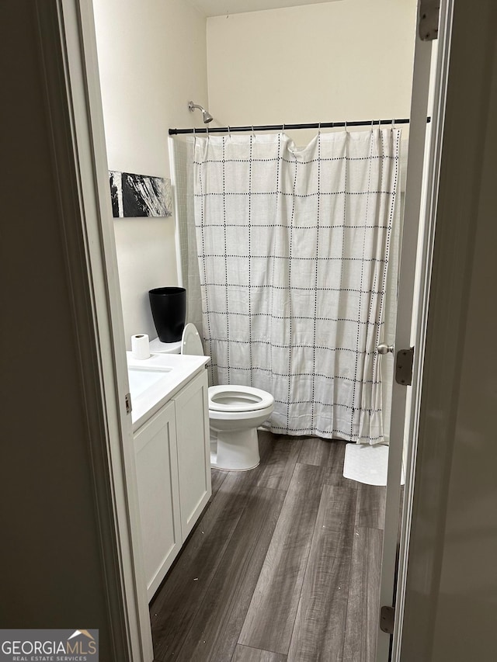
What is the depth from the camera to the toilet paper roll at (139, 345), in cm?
221.7
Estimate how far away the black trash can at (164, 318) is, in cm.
262.5
